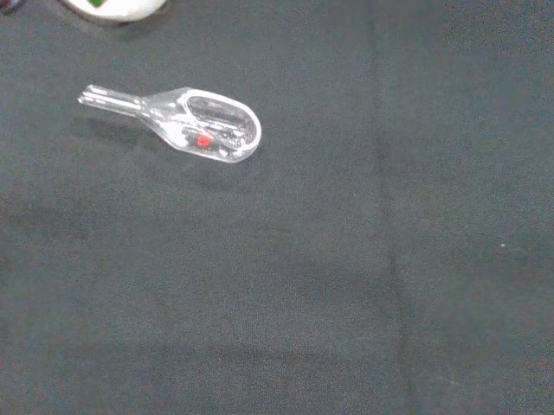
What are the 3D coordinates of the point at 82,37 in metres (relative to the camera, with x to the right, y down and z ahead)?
(-0.127, -0.111, 0.346)

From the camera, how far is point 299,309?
0.886 feet

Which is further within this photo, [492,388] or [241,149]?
[241,149]

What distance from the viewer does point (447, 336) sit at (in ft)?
0.902

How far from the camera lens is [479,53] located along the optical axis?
0.398 m

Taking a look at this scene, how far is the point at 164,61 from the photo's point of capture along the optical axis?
1.133 ft

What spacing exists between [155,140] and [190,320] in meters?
0.113

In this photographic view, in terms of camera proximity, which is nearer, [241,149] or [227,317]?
[227,317]

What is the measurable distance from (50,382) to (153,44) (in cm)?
22.0

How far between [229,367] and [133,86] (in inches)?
7.24

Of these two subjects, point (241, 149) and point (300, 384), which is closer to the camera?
point (300, 384)

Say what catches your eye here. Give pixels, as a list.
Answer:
- small clear plastic scoop [186,125]

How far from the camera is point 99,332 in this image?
249 millimetres

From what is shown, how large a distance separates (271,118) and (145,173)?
3.42 inches

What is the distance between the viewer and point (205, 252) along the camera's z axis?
0.279 metres

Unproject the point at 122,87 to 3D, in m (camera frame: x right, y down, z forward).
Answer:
(-0.097, -0.075, 0.328)

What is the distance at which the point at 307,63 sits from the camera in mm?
365

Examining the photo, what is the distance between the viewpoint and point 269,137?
12.85 inches
